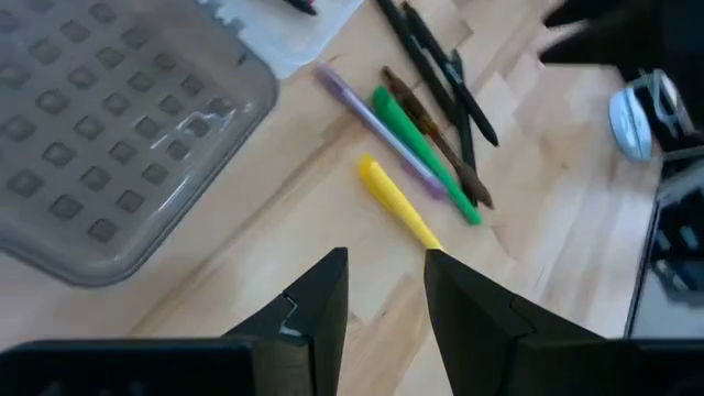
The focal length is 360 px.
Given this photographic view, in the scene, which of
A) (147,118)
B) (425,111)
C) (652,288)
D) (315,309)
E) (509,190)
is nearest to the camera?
(315,309)

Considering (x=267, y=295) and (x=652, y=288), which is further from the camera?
(x=652, y=288)

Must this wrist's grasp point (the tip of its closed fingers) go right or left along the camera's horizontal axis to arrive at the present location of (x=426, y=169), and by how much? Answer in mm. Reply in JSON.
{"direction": "right", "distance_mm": 44}

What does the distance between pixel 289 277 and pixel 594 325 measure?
0.346 meters

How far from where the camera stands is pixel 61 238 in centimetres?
15.2

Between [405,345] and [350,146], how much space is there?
5.51 inches

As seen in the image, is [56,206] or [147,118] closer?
[56,206]

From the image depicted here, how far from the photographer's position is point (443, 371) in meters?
0.253

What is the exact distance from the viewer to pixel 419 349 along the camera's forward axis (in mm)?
245

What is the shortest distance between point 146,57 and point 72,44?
31 mm

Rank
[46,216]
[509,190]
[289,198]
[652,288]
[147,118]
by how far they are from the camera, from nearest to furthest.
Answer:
[46,216] → [147,118] → [289,198] → [509,190] → [652,288]

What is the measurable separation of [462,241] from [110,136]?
244 mm

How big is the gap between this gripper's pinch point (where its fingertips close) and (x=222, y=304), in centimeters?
11.3

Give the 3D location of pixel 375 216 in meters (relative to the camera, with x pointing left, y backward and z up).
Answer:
(-0.014, -0.246, -0.010)

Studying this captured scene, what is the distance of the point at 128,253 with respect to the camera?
16.5 cm

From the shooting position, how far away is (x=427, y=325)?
253mm

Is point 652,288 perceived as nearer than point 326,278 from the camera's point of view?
No

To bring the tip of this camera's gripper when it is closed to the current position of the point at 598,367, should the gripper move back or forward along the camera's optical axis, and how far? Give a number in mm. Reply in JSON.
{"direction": "back", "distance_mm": 69}

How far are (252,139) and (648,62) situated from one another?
0.780 ft

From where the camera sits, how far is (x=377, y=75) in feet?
0.888

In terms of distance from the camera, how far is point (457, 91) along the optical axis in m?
0.302

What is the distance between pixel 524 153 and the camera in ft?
1.176

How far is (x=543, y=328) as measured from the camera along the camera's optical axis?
61 millimetres

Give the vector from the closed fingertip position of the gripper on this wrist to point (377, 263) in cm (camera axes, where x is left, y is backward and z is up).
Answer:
(-0.5, -13.0, -2.2)

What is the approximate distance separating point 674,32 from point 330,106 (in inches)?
7.17

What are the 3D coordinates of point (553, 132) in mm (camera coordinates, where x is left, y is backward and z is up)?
(-224, -399, 78)

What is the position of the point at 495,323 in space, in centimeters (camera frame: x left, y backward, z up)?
(-2.5, -6.3, -2.2)
